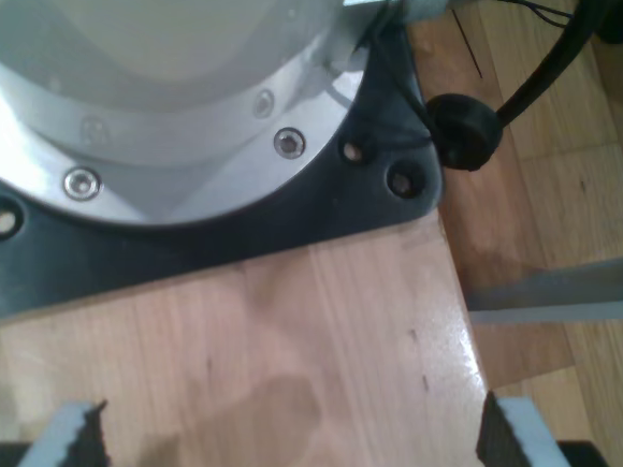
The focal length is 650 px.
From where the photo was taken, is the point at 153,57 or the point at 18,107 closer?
the point at 153,57

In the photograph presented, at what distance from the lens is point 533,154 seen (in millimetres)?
1057

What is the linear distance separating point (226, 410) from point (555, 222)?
3.171ft

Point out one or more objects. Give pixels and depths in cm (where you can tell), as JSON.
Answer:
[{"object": "desk", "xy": [318, 329], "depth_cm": 18.9}, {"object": "black base plate", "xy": [232, 234], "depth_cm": 16.5}, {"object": "black robot cable", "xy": [545, 74]}]

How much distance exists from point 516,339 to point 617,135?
0.383m

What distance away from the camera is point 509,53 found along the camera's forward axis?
1.100m

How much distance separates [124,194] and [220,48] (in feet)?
0.248

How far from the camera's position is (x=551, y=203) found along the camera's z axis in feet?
3.460

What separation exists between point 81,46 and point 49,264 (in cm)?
10.8

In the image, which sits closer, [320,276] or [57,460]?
[57,460]

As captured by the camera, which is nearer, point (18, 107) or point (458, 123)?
point (18, 107)

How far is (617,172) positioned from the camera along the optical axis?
3.553 ft

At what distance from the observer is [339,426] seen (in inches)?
7.36

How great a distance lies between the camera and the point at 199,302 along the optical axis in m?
0.183

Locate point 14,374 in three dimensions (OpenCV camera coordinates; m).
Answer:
(-0.077, 0.036, 0.171)

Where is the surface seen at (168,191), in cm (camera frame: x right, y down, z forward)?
(-3.2, -0.9, 14.8)

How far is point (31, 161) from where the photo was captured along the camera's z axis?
0.510 feet

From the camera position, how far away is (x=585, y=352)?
1.033 m
